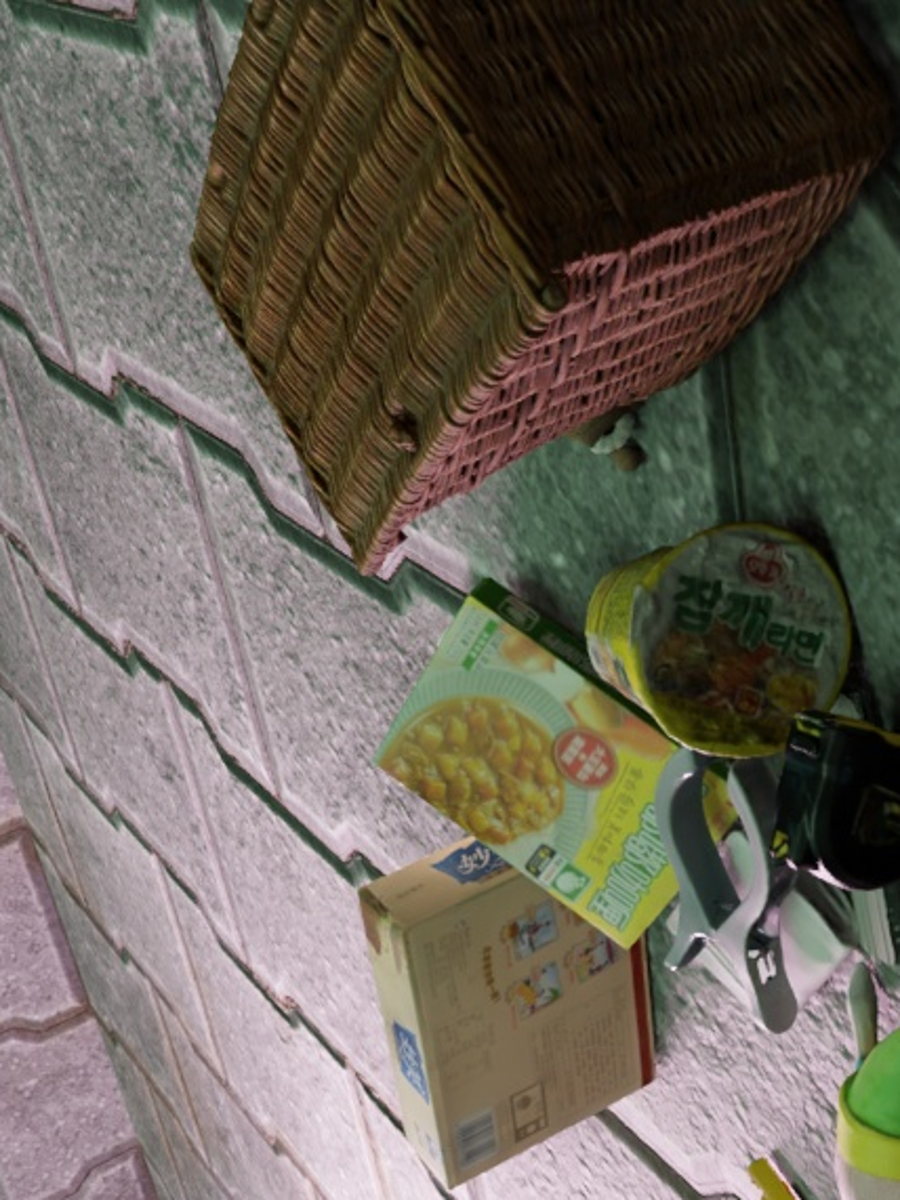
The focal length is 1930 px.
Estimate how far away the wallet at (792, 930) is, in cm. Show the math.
Edge pixels: (717, 840), (846, 971)
Actual size ≈ 9.1 cm
Apparent size = √((846 - 717)² + (971 - 840)²) = 184 px
Depth = focal length · actual size / apparent size = 1930 · 9.1 / 184 = 95.5 cm
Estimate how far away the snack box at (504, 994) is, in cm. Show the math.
Edge pixels: (435, 853), (560, 1133)
Actual size ≈ 17.8 cm
Apparent size = √((560 - 435)² + (1133 - 853)²) = 307 px
Depth = focal length · actual size / apparent size = 1930 · 17.8 / 307 = 111.9 cm
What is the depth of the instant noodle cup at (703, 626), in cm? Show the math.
Edge pixels: (584, 632), (854, 632)
Actual size ≈ 11.8 cm
Apparent size = 854 - 584 = 270 px
Depth = focal length · actual size / apparent size = 1930 · 11.8 / 270 = 84.3 cm
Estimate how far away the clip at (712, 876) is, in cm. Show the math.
Edge pixels: (743, 763), (765, 1028)
Actual size ≈ 12.4 cm
Apparent size = √((765 - 743)² + (1028 - 763)²) = 266 px
Depth = focal length · actual size / apparent size = 1930 · 12.4 / 266 = 90.0 cm
